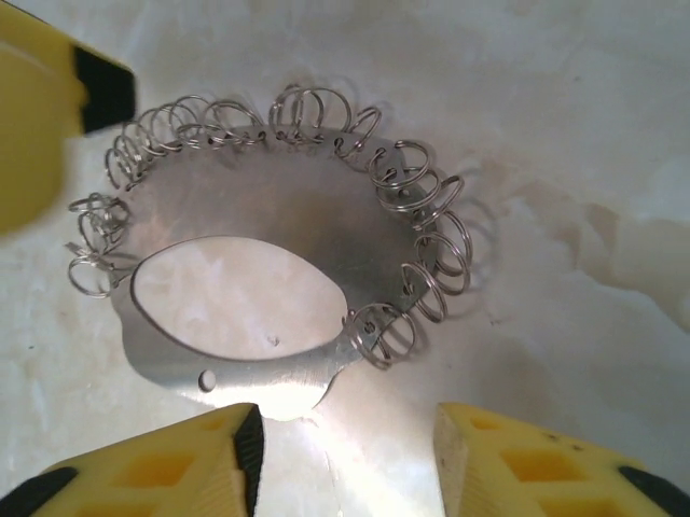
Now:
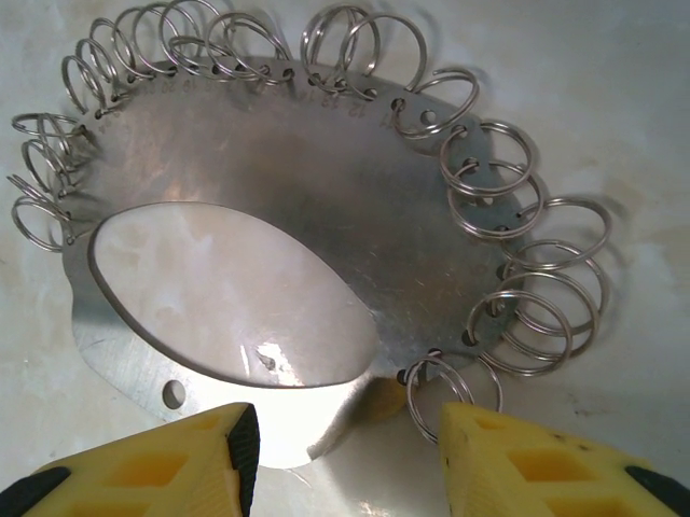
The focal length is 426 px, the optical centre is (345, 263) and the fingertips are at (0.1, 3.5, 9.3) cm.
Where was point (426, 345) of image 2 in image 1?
[380, 301]
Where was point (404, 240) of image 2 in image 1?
[355, 233]
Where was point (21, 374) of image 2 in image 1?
[85, 397]
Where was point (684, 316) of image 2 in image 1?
[548, 240]
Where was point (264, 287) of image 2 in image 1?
[264, 286]
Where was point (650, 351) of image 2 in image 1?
[530, 269]
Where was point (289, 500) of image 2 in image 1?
[300, 442]
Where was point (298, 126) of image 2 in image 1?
[272, 170]
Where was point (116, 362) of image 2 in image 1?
[161, 368]
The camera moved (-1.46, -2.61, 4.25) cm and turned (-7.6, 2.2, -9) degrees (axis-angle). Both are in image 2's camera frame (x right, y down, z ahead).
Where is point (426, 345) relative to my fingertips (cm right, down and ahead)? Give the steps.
In image 1: (380, 301)
Lens distortion: small
Corrected for the turn = (380, 301) rotated by (7.6, -2.2, 9) degrees = (362, 248)
Disparity in y = 248 - 345 = -97 px
Pixels from centre = 248 - 263 = -15 px
Depth = (focal length * move down - pixels from centre * move ahead) / disparity = (426 * (-2.61) - (-15) * 4.25) / (-97) = (-1111.86 - (-63.75)) / (-97) = -1048.11 / (-97) = 10.8 cm
Right of the camera = (x - centre x) * depth / focal length = (426 - 345) * 10.8 / 426 = 2.1 cm
Down from the camera = (y - centre y) * depth / focal length = (345 - 263) * 10.8 / 426 = 2.1 cm
From the fingertips = (right, down, depth) - fingertips = (2.1, 2.1, 10.8) - (0.1, 3.5, 9.3) = (2.0, -1.4, 1.5) cm
If I closed now, would that point be between the fingertips? no
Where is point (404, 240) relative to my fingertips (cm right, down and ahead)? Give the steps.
In image 1: (355, 233)
Lens distortion: small
Corrected for the turn = (355, 233) rotated by (7.6, -2.2, 9) degrees = (348, 176)
Disparity in y = 176 - 240 = -64 px
Pixels from centre = 176 - 263 = -87 px
Depth = (focal length * move down - pixels from centre * move ahead) / disparity = (426 * (-2.61) - (-87) * 4.25) / (-64) = (-1111.86 - (-369.75)) / (-64) = -742.11 / (-64) = 11.6 cm
Right of the camera = (x - centre x) * depth / focal length = (404 - 345) * 11.6 / 426 = 1.6 cm
Down from the camera = (y - centre y) * depth / focal length = (240 - 263) * 11.6 / 426 = -0.6 cm
From the fingertips = (right, down, depth) - fingertips = (1.6, -0.6, 11.6) - (0.1, 3.5, 9.3) = (1.5, -4.1, 2.3) cm
If I closed now, would that point be between the fingertips? no
